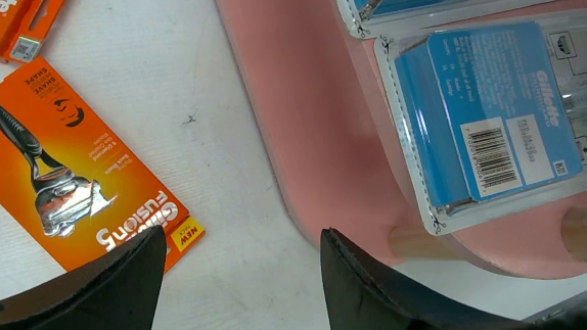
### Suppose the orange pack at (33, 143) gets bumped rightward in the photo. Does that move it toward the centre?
yes

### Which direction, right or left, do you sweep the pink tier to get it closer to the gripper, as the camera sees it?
left

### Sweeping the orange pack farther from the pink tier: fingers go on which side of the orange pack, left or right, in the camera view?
right

